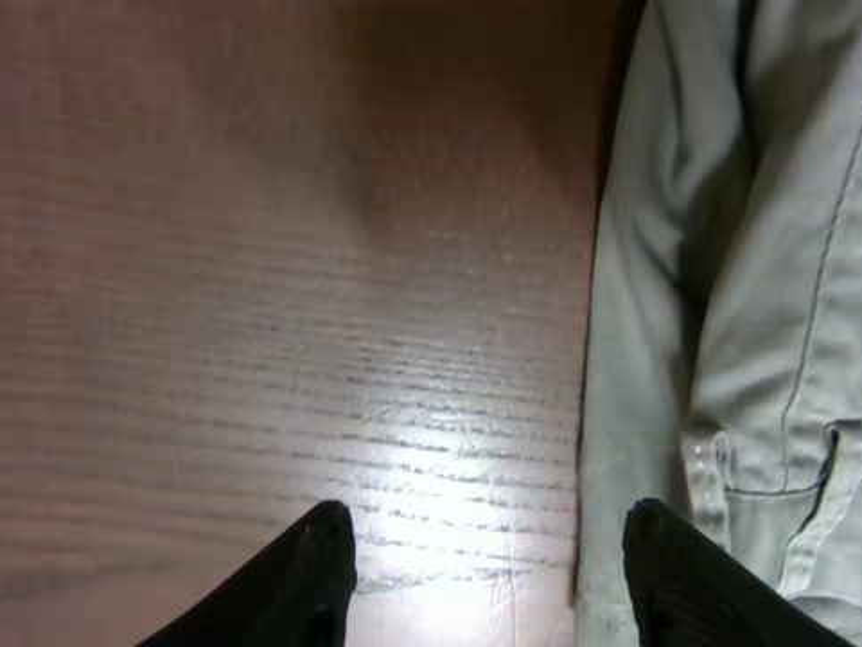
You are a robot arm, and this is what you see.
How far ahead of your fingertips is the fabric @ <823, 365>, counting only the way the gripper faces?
0.062 m
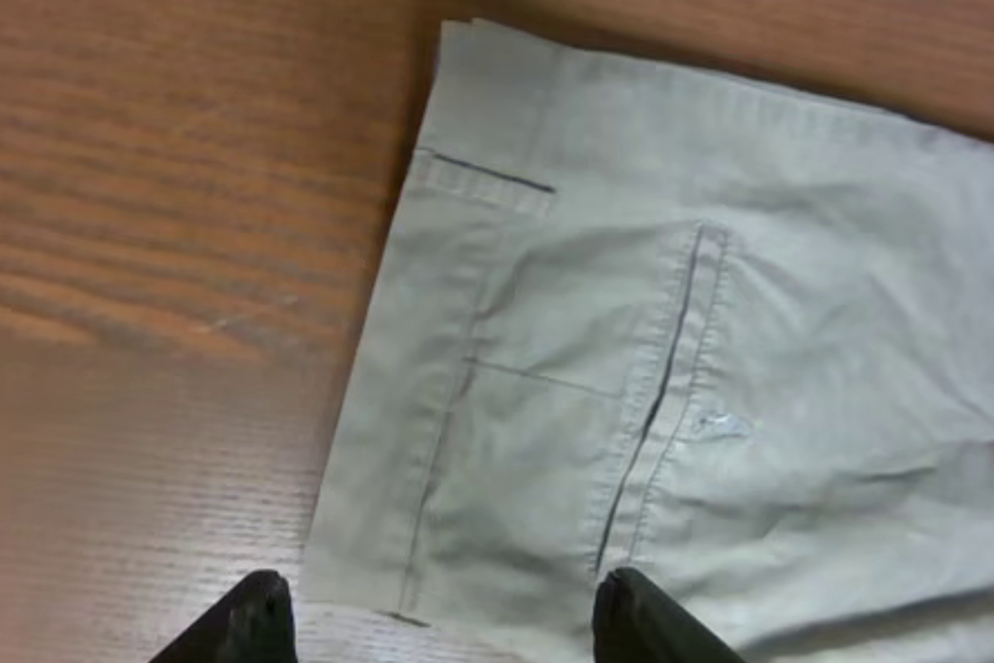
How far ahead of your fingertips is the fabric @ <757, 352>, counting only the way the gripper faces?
0.190 m
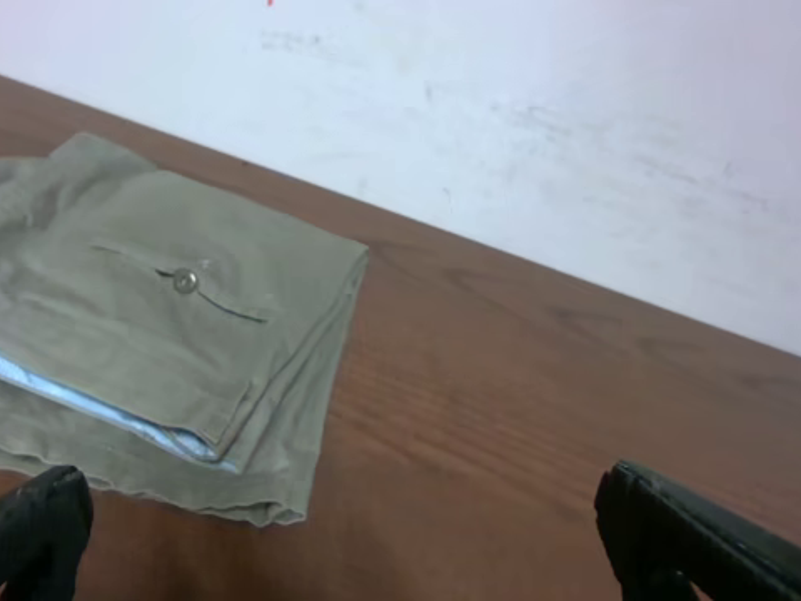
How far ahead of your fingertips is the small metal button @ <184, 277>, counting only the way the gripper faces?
0.249 m
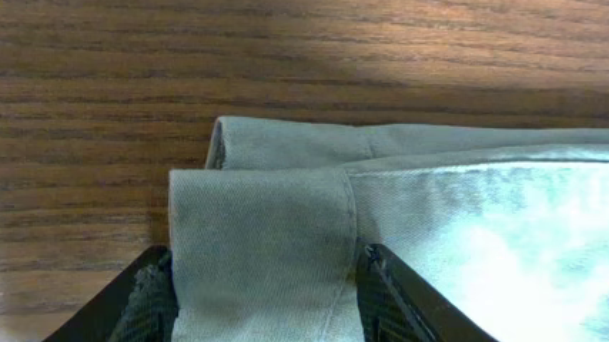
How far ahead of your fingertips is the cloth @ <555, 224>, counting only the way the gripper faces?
0.027 m
